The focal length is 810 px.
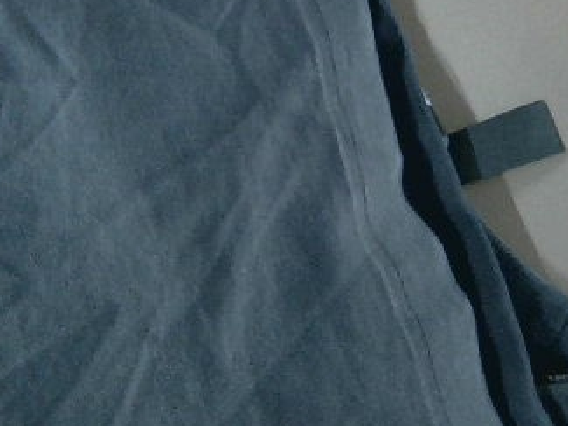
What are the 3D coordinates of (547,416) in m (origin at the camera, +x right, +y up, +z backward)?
(0.067, -0.052, -0.206)

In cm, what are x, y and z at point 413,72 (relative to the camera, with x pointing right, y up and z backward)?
(3.8, 4.2, -23.7)

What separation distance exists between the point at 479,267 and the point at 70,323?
0.453 ft

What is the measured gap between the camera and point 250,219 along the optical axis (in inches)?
10.07

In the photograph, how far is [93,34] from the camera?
28.7 cm

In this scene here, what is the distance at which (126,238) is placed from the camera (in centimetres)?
27.1

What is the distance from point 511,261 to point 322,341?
0.200 feet

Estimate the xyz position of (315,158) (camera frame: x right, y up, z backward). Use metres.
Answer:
(0.010, 0.017, -0.252)

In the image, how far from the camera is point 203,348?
253mm

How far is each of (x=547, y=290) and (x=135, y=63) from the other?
15.6 centimetres

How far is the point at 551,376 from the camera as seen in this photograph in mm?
211

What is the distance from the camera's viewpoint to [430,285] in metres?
0.227

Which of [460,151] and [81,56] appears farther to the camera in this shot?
[81,56]

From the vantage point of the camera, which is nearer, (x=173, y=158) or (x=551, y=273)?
(x=551, y=273)

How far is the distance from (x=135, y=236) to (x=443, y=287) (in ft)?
0.342

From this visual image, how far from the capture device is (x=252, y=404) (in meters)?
0.244

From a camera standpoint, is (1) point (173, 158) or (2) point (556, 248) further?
(1) point (173, 158)

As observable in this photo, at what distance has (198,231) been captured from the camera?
10.31 inches

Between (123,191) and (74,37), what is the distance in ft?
0.201

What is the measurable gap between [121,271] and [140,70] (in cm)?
6.9

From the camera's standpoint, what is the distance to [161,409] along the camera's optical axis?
25.5cm
